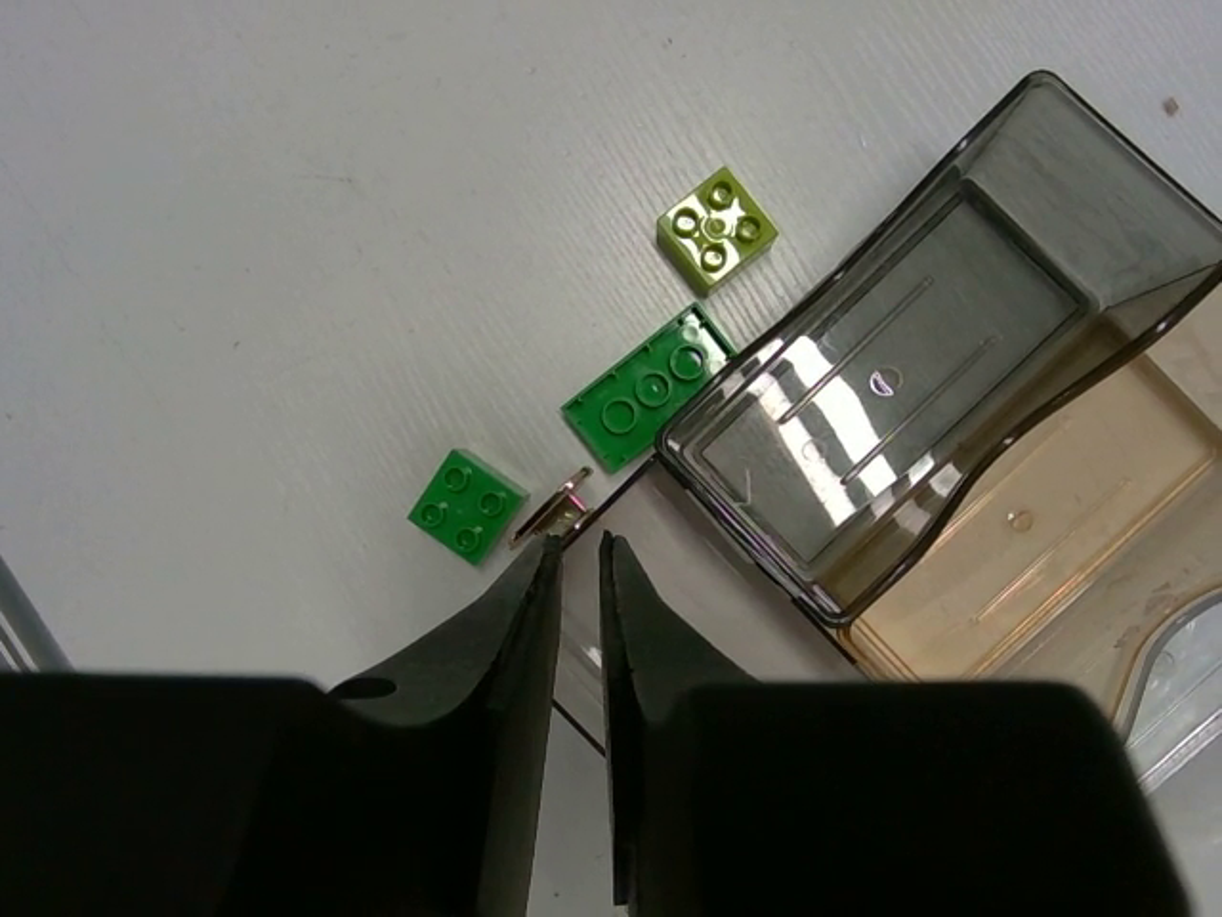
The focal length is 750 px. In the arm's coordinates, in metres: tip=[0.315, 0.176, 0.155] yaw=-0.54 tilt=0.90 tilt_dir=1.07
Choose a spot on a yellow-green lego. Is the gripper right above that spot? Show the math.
Yellow-green lego: pixel (715, 230)
Going straight down, the gripper lands at: (612, 517)
Offset right in the image ≈ 0.037 m
Offset up in the image ≈ 0.104 m
Image right, in the arm's axes = (cos(yaw), sin(yaw)) = (cos(-0.54), sin(-0.54)) = (0.858, -0.514)
Image up, in the arm's axes = (-sin(yaw), cos(yaw)) = (0.514, 0.858)
Move = offset right × image right + offset up × image up = 0.037 × (0.858, -0.514) + 0.104 × (0.514, 0.858) = (0.085, 0.070) m
Target = tip + move = (0.315, 0.176) + (0.085, 0.070) = (0.400, 0.246) m
Distance to move = √(0.085² + 0.070²) = 0.110 m
Lined up (within 0.02 m)? 0.110 ≥ 0.02, so no
